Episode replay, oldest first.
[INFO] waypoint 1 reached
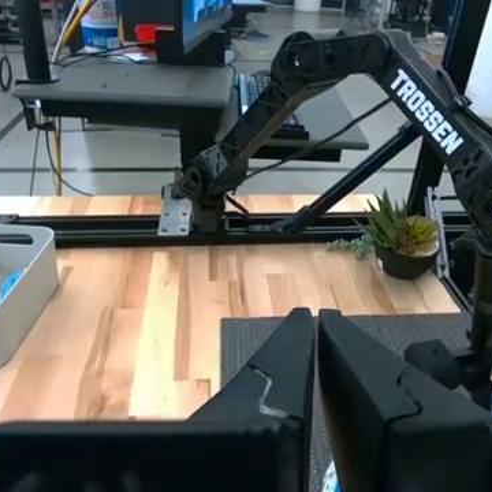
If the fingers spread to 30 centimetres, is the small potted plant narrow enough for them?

Yes.

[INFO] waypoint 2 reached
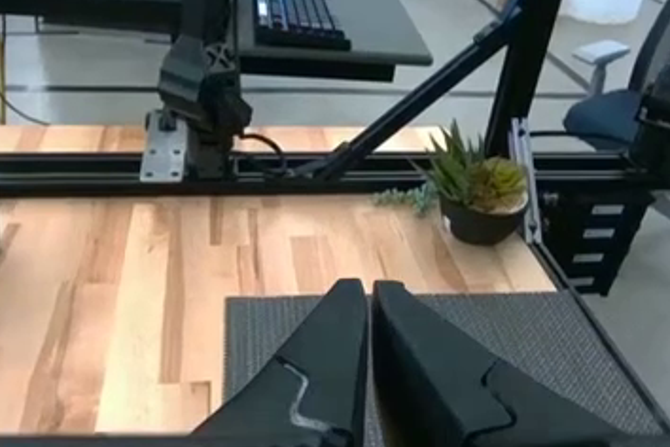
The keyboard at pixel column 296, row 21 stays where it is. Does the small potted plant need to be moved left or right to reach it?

Left.

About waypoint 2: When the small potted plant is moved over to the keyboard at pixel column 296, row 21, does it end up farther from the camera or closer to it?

Farther.

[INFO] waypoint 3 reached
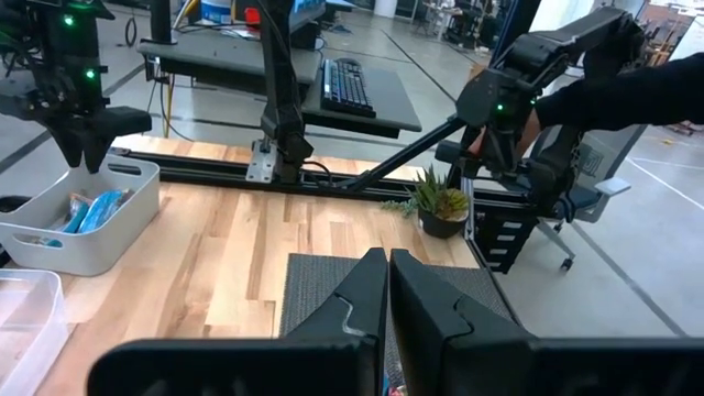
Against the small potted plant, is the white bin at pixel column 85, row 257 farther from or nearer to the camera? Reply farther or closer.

Closer.

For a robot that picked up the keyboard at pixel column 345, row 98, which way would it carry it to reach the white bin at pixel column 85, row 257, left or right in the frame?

Left.

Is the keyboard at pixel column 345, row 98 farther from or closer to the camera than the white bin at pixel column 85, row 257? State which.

Farther.

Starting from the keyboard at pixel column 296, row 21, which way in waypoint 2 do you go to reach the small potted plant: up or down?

Down.

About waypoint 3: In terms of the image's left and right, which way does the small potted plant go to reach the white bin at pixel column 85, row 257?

Left.

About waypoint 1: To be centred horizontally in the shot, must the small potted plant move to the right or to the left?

Left.

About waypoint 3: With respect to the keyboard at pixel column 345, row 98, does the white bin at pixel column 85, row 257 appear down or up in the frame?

Down.

